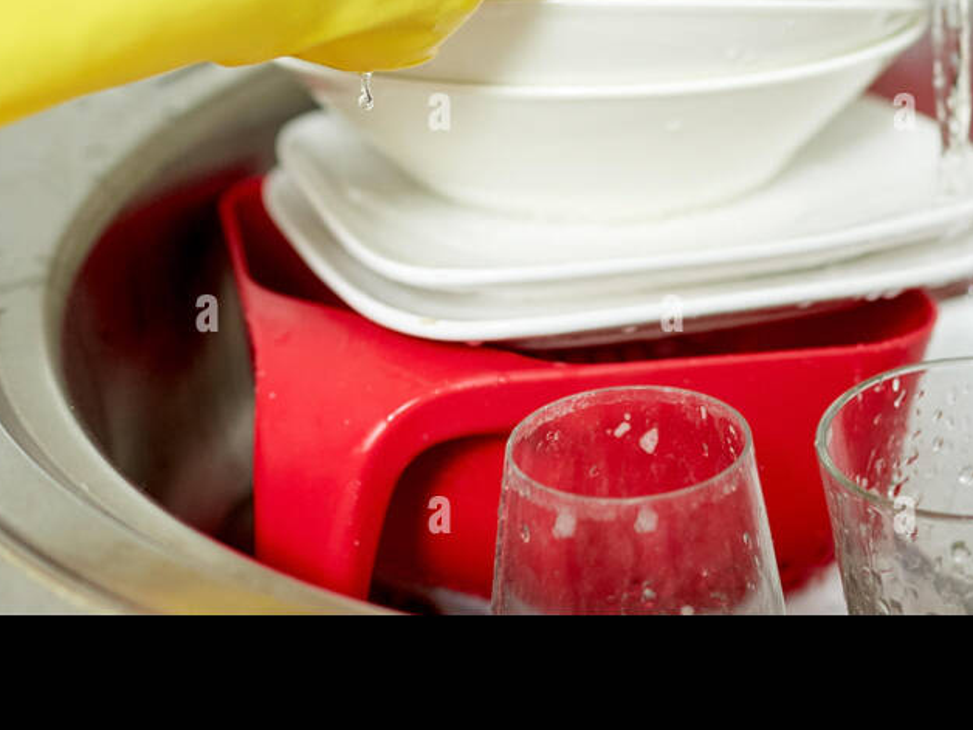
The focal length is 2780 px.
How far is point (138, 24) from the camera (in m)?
0.609
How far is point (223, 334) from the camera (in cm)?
92.4
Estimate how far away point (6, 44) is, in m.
0.594
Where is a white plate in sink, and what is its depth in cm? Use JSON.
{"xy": [625, 296], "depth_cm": 78.0}
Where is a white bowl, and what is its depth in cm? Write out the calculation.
Location: (611, 127)
Opposite edges: (338, 115), (917, 30)
Apparent size = sqrt((917 - 338)^2 + (115 - 30)^2) = 585 px
Actual size: about 17.0 cm
Depth = focal length * actual size / apparent size = 2780 * 17.0 / 585 = 80.8 cm
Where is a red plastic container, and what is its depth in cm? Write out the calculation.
Location: (454, 409)
Opposite edges: (256, 426), (921, 355)
Apparent size = sqrt((921 - 256)^2 + (426 - 355)^2) = 669 px
Actual size: about 18.8 cm
Depth = focal length * actual size / apparent size = 2780 * 18.8 / 669 = 78.1 cm
